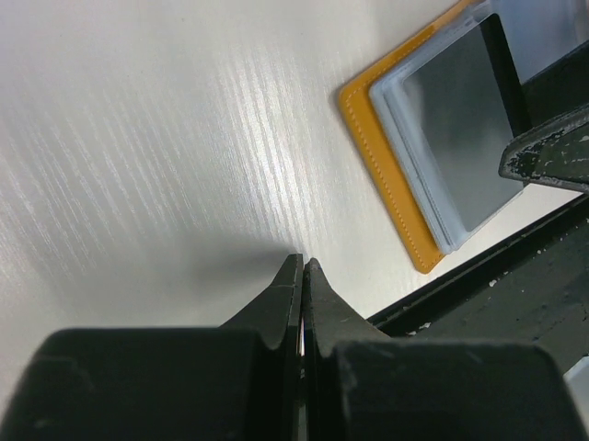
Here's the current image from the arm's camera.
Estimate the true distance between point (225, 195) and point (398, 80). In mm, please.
83

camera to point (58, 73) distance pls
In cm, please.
10.3

